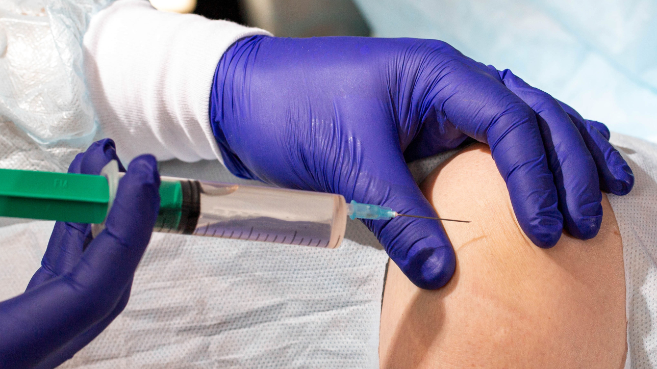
Depth of the purple nitrile glove seen at (398, 125) from the viewer?
Options: 328 millimeters | 203 millimeters | 125 millimeters
328 millimeters
How far away does the syringe barrel seen at (252, 212) sit from the point where this was shot?
Options: 74 millimeters | 137 millimeters | 255 millimeters
255 millimeters
Guess how far the needle seen at (434, 218) is from the lens.
Options: 537 millimeters | 1063 millimeters | 2104 millimeters | 271 millimeters
271 millimeters
I'm checking: point (440, 233) further than 100 millimeters from the camera?
Options: No | Yes
Yes
